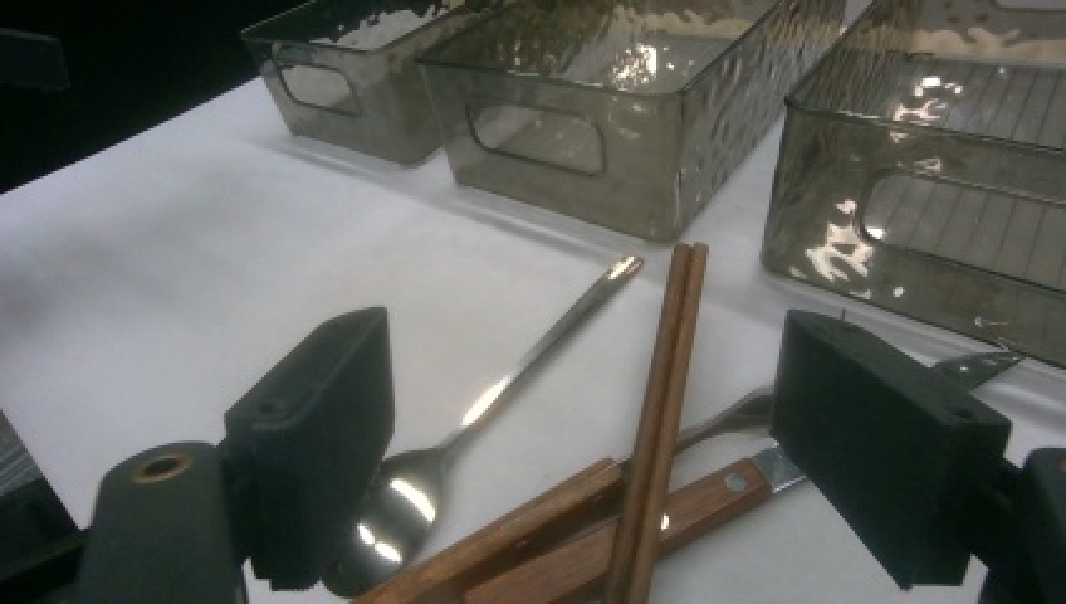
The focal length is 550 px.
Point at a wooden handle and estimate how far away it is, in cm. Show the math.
Location: (579, 502)
Opposite edges: (485, 527), (507, 567)
Apparent span = sqrt((507 - 485)**2 + (567 - 527)**2) = 46 px
True span ~ 1.3 cm
Depth = focal length * true span / apparent span = 550 * 1.3 / 46 = 15.5 cm
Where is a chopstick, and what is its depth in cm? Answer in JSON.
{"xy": [634, 552], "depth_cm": 15.6}
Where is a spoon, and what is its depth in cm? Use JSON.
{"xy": [406, 494], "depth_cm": 18.9}
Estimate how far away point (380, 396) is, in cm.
9.3
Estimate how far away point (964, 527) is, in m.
0.064
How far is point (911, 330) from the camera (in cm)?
20.7
